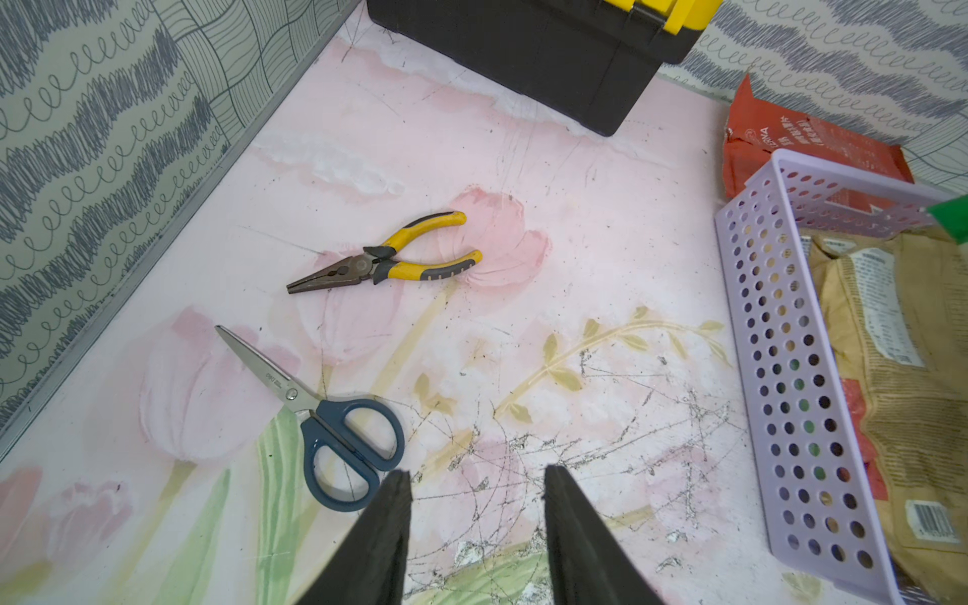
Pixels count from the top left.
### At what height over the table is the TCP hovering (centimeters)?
17.3 cm

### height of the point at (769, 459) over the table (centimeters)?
1.7 cm

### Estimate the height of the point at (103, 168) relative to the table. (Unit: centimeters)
3.7 cm

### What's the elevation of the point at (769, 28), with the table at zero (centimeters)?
7.4 cm

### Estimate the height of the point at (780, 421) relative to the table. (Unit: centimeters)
3.4 cm

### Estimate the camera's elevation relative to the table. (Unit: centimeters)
27.9 cm

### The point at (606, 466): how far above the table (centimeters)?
0.0 cm

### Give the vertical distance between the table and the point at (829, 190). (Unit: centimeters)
6.0 cm

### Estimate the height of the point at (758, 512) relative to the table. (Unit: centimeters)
0.0 cm

